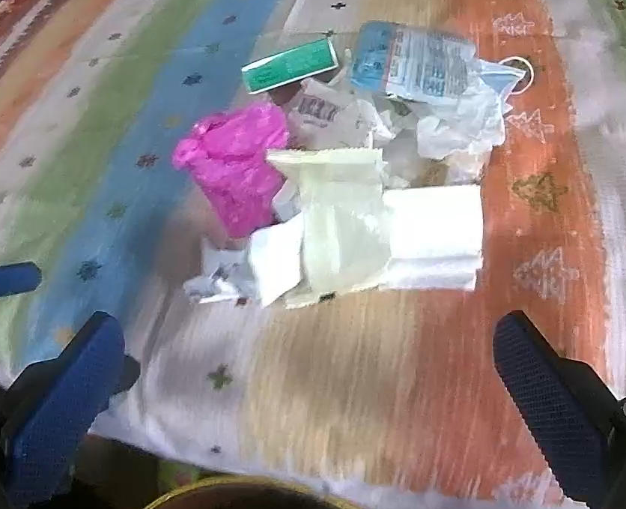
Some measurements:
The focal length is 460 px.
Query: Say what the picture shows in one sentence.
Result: The picture shows assorted wrappers and scraps of packaging piled on a patterned, striped cloth, with a gripper's fingers at the lower edges.
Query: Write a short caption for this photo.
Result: A small heap of crumpled wrappers and packaging sits on a colourful striped cloth between two gripper fingers.
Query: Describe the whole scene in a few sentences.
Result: A pile of mostly crumpled packaging, including bright pink, white, pale and blue printed pieces plus a small green and white item, lies on a striped cloth. The cloth has bands of orange, blue, green and white, decorated with small stars and tree shapes. Two dark blue and black gripper fingers reach in from the lower left and right.
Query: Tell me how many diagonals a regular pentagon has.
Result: A regular pentagon has five diagonals.
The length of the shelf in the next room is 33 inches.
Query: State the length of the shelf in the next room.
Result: The shelf in the next room is 33 inches long.
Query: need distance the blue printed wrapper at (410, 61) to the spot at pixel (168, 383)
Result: 27.6cm
